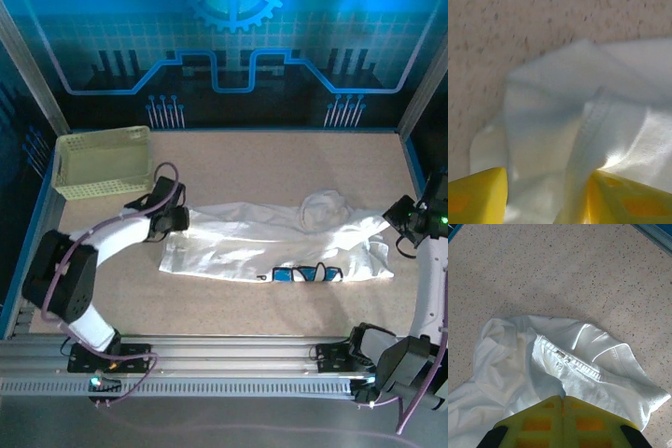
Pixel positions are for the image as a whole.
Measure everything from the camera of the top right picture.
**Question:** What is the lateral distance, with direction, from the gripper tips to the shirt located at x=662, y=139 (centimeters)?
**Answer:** right: 7.2 cm

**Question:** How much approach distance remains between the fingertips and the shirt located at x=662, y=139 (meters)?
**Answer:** 0.049 m

